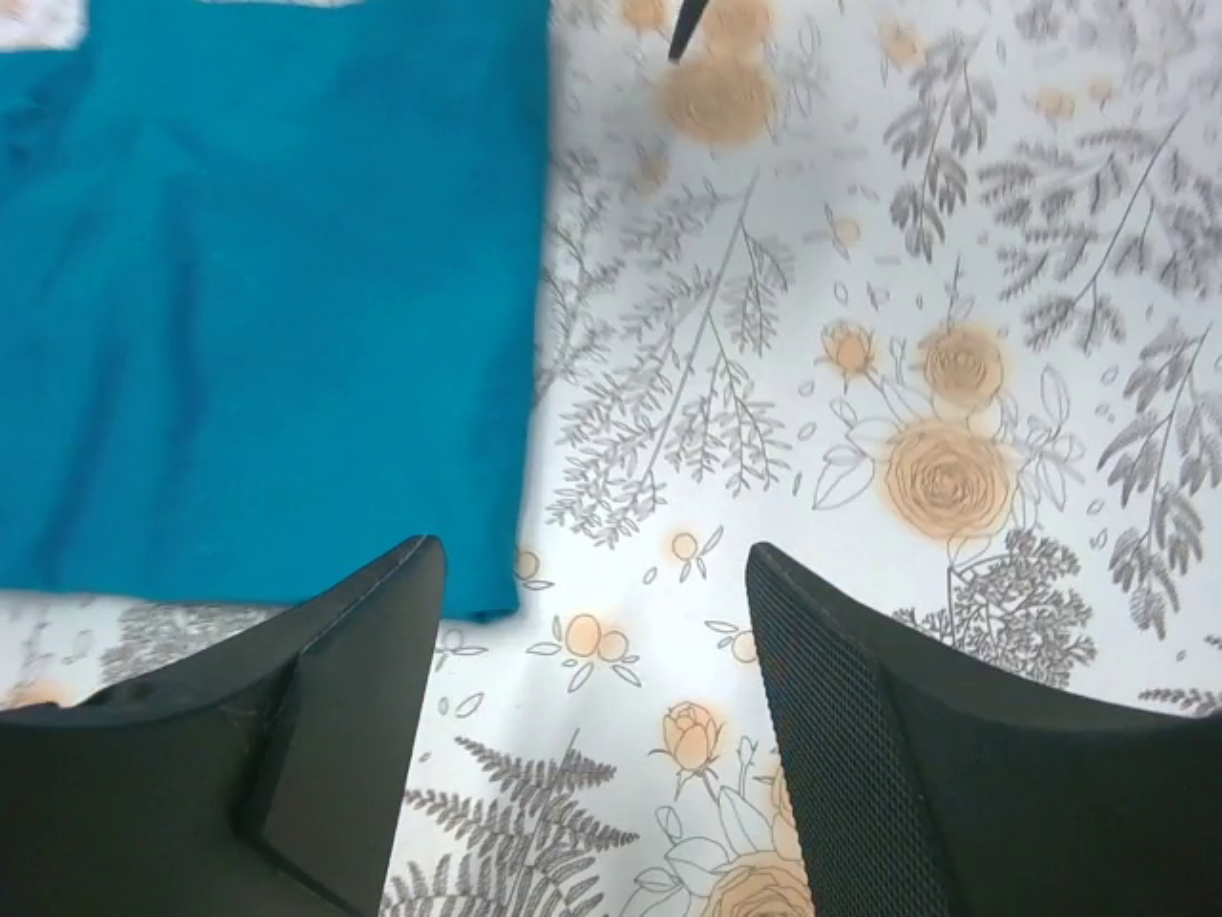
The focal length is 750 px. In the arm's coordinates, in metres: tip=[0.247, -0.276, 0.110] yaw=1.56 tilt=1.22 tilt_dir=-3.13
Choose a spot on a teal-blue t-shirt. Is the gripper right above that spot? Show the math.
Teal-blue t-shirt: pixel (273, 209)
Spot straight below the gripper: (607, 620)
Error right in the image ≈ -0.129 m
Error up in the image ≈ 0.154 m
Image right, in the arm's axes = (cos(yaw), sin(yaw)) = (cos(1.56), sin(1.56)) = (0.011, 1.000)
Image up, in the arm's axes = (-sin(yaw), cos(yaw)) = (-1.000, 0.011)
Move = error right × image right + error up × image up = -0.129 × (0.011, 1.000) + 0.154 × (-1.000, 0.011) = (-0.155, -0.127) m
Goal = tip + move = (0.247, -0.276) + (-0.155, -0.127) = (0.092, -0.403) m
Distance to move = √((-0.155)² + (-0.127)²) = 0.200 m
Lined up (within 0.02 m)? 0.200 ≥ 0.02, so no
